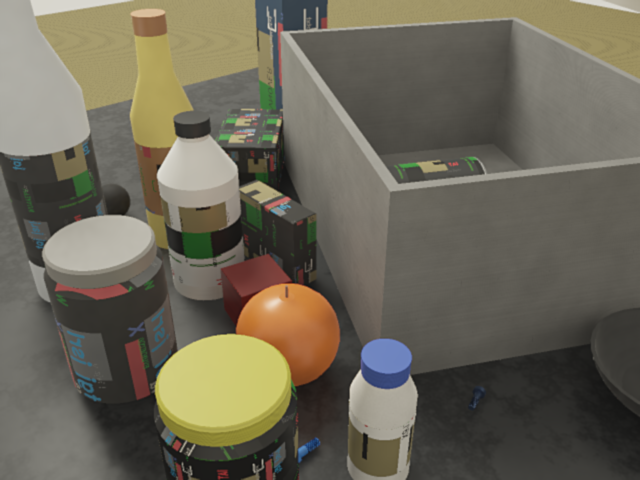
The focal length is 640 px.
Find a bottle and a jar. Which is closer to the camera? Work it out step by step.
Bottle: at (382, 413), depth ≈ 38.1 cm
Jar: at (110, 306), depth ≈ 42.8 cm
Compare the depths: 38.1 < 42.8
Closer to the camera: bottle
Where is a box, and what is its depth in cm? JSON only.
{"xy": [279, 231], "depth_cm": 58.4}
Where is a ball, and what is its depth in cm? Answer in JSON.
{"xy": [116, 199], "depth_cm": 68.9}
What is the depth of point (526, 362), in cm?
52.1
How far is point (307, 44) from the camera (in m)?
0.746
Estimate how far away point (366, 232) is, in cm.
48.0
